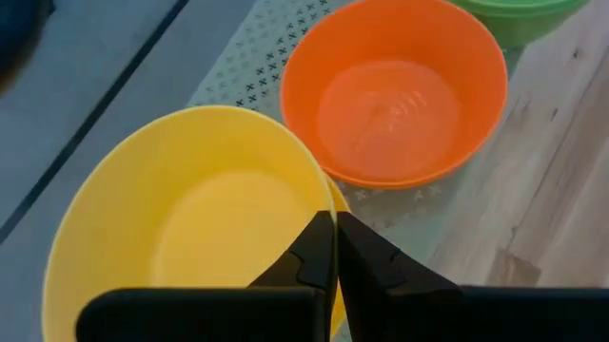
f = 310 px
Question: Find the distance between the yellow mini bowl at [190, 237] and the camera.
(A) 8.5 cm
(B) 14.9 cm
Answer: (B)

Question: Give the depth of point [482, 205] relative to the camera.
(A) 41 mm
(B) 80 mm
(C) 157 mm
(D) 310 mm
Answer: (D)

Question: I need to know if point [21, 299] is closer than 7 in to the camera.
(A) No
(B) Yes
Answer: (A)

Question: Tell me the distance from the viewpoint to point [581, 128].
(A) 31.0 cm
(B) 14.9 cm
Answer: (A)

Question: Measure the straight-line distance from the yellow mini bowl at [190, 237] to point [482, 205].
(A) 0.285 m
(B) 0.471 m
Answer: (A)

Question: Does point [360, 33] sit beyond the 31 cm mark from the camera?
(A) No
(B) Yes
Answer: (A)

